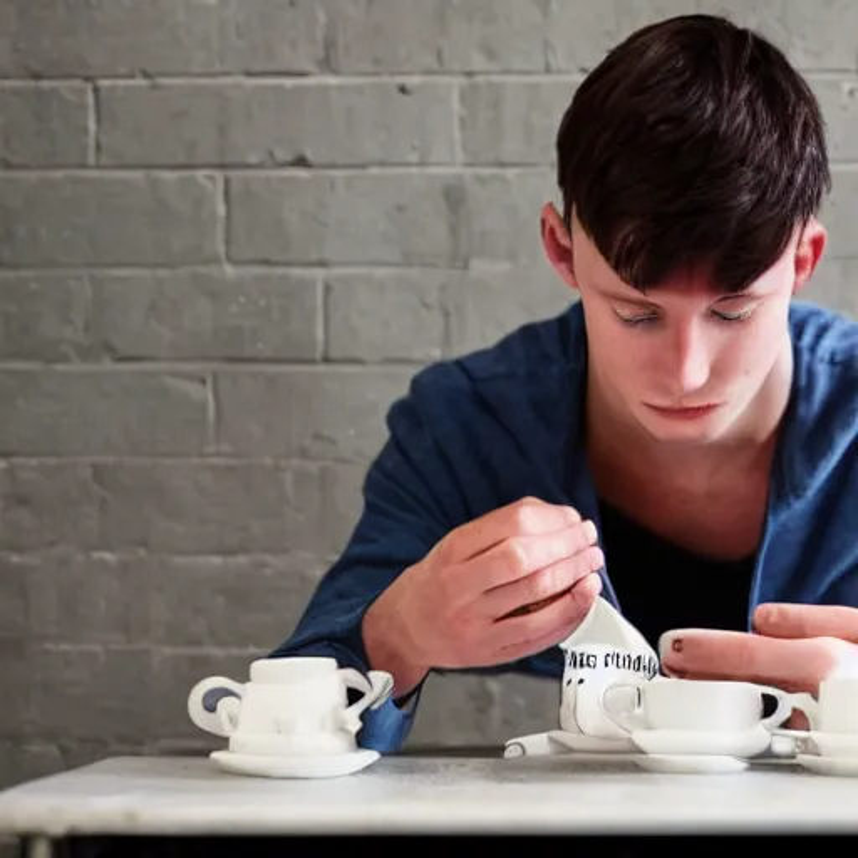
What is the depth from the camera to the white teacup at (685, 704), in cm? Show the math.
Edges: (603, 703), (791, 705)
True span across the line of sight ≈ 10.4 cm
Apparent span = √((791 − 603)² + (705 − 703)²) = 188 px
Focal length ≈ 2960 px
Depth = focal length × true span / apparent span = 2960 × 10.4 / 188 = 163.7 cm
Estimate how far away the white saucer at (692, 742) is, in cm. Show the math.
Edges: (637, 746), (771, 739)
True span across the line of sight ≈ 7.4 cm
Apparent span = √((771 − 637)² + (746 − 739)²) = 134 px
Depth = focal length × true span / apparent span = 2960 × 7.4 / 134 = 163.5 cm
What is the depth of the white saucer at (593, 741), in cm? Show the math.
Edges: (550, 739), (638, 748)
True span across the line of sight ≈ 5.1 cm
Apparent span = √((638 − 550)² + (748 − 739)²) = 88 px
Depth = focal length × true span / apparent span = 2960 × 5.1 / 88 = 171.5 cm
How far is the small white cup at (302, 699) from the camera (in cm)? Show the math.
Edges: (187, 702), (383, 702)
True span across the line of sight ≈ 10.8 cm
Apparent span = 383 − 187 = 196 px
Depth = focal length × true span / apparent span = 2960 × 10.8 / 196 = 163.1 cm
